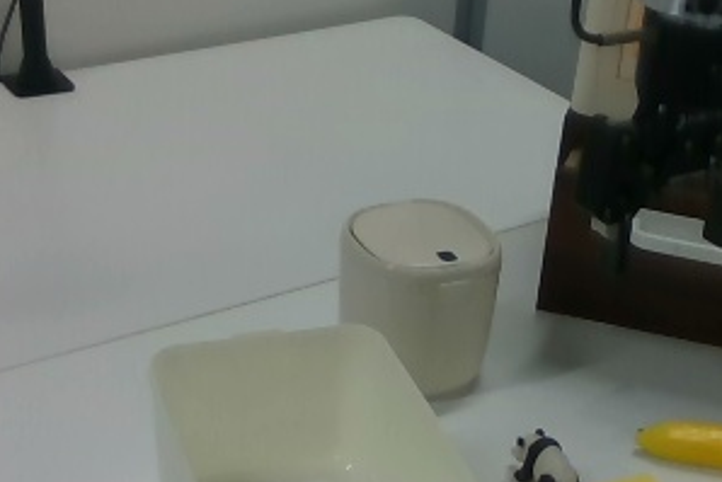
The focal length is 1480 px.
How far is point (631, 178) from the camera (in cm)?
92.4
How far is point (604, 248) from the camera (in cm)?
94.0
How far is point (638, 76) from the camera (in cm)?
90.9
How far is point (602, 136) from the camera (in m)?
0.897
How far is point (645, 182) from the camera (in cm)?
91.5
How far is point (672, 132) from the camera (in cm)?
90.9
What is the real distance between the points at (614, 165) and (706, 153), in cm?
7.6
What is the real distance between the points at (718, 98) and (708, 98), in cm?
0.6
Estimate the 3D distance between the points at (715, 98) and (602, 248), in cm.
12.1
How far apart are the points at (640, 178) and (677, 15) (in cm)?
10.2
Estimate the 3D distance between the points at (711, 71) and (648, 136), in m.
0.056
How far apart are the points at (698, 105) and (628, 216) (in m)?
0.082
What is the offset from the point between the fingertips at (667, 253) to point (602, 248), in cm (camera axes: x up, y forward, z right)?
0.0, -3.3, -4.7
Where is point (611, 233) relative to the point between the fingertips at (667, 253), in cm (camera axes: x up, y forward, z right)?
0.8, -4.7, -4.2
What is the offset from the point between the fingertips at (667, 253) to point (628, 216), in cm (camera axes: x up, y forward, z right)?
1.8, -5.7, -3.3
